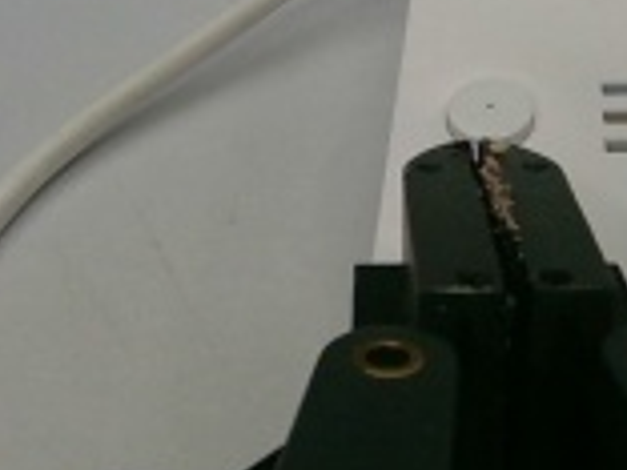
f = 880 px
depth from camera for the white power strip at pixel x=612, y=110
5.4 in
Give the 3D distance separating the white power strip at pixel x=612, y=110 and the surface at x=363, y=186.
2.2 in
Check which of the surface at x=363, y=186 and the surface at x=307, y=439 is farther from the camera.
The surface at x=363, y=186
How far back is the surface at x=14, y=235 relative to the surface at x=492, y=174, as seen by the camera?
3.5 in
